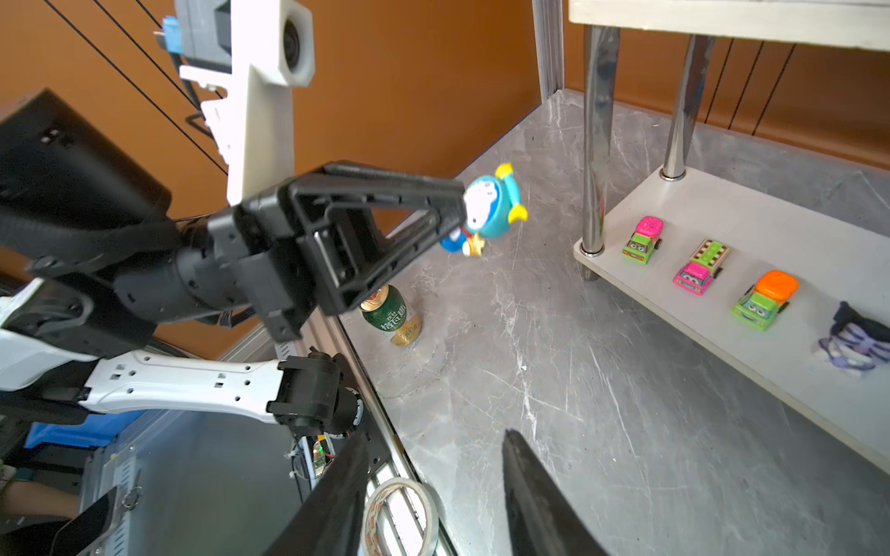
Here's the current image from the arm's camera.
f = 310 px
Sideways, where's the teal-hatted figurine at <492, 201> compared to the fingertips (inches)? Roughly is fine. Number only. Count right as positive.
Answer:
+1
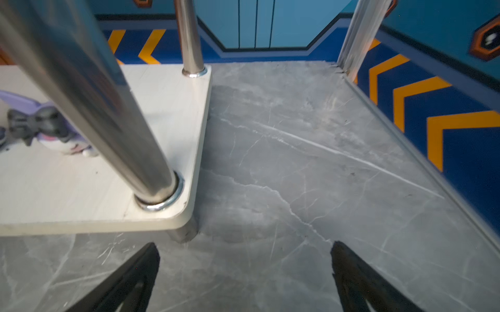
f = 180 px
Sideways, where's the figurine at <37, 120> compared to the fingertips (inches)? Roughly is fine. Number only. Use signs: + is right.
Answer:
-5
